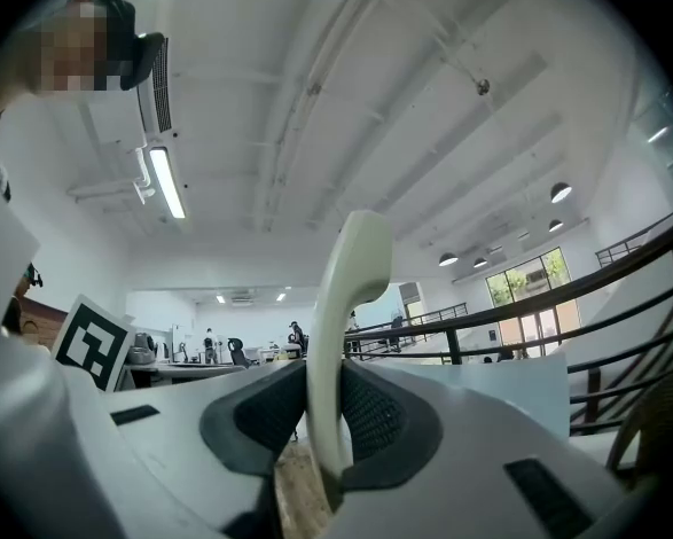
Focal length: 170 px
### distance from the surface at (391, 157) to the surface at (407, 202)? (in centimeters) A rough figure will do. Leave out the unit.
151

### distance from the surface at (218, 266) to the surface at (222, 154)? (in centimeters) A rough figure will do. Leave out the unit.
225

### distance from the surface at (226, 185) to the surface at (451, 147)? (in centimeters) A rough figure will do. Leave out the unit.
422

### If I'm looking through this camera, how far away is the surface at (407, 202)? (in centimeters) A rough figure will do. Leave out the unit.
418

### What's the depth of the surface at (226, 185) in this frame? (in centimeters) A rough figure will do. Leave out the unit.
251

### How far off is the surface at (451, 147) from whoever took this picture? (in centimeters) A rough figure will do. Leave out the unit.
263

